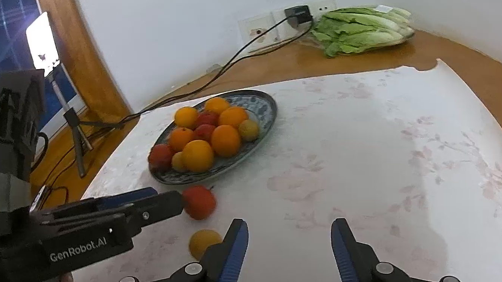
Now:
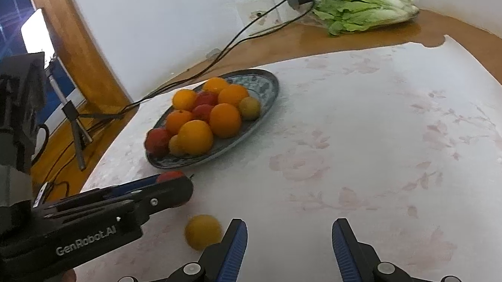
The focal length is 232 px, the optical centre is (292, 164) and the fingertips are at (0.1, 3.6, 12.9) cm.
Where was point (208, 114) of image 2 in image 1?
[209, 134]
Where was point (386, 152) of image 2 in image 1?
[374, 176]
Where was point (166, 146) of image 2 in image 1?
[168, 162]
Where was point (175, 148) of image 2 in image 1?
[177, 165]
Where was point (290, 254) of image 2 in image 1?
[286, 265]
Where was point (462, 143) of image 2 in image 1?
[445, 168]
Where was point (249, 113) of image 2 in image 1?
[248, 135]
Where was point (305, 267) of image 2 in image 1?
[300, 277]
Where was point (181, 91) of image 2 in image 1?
[183, 108]
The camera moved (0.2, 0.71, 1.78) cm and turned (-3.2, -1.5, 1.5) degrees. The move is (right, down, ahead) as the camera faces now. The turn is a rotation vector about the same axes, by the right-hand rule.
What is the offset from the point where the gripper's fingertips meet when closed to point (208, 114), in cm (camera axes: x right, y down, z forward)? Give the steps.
Match in image 1: (209, 134)
Lens distortion: small
Without the rotation = (209, 134) rotated by (3.2, 1.5, -1.5) degrees = (214, 123)
Shift in y = 123 − 114 = 9 px, too small to triangulate
Estimated depth ≈ 21.9 cm
Right of the camera ≈ -8.6 cm
Down from the camera ≈ -5.0 cm
Offset = (right, down, depth) − fingertips = (-8.6, -5.0, 21.9) − (0.1, 3.6, 12.9) = (-8.7, -8.6, 9.0) cm
Would the fingertips close on that exact spot? no
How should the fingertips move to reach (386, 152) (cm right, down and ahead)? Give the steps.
Match in image 1: (374, 176)
Lens distortion: small
Without the rotation = (374, 176) rotated by (3.2, 1.5, -1.5) degrees = (381, 161)
Shift in y = 161 − 152 = 9 px, too small to triangulate
Estimated depth ≈ 16.5 cm
Right of the camera ≈ 7.1 cm
Down from the camera ≈ -0.9 cm
Offset = (right, down, depth) − fingertips = (7.1, -0.9, 16.5) − (0.1, 3.6, 12.9) = (7.0, -4.5, 3.6) cm
Would the fingertips close on that exact spot? no
